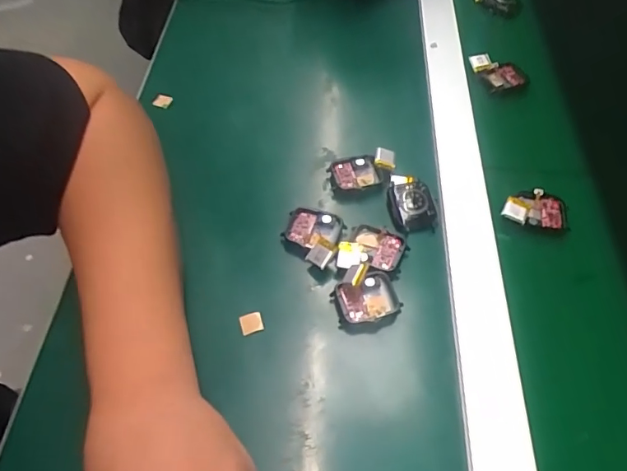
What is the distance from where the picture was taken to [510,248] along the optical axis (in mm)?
413

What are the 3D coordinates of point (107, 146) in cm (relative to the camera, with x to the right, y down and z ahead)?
(-14.7, -6.3, 34.2)

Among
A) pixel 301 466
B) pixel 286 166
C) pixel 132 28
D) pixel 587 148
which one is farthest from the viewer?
pixel 132 28

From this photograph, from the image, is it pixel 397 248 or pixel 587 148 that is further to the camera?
pixel 587 148

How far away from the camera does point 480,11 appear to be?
1.950ft

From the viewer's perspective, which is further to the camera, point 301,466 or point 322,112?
point 322,112

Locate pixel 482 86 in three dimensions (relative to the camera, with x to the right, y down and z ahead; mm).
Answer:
(180, -158, 512)

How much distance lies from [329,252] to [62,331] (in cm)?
19.0

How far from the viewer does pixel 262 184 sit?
0.435 metres

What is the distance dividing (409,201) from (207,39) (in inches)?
12.92

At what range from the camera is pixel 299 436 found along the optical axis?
1.019ft

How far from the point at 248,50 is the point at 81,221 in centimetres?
33.1

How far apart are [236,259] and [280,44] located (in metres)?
0.315

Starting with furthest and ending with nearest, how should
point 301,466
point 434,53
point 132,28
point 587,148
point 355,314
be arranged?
point 132,28, point 587,148, point 434,53, point 355,314, point 301,466

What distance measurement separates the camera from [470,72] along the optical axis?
50.5 centimetres

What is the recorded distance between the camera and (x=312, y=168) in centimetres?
43.8

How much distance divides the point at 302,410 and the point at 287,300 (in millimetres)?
82

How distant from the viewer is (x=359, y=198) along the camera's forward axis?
0.423 metres

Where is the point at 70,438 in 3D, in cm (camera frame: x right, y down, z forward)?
(-15.1, 12.6, 29.8)

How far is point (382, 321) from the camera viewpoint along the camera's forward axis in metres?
0.344

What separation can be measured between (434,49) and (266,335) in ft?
1.232

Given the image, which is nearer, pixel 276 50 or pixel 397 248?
pixel 397 248

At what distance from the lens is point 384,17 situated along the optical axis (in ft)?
1.819
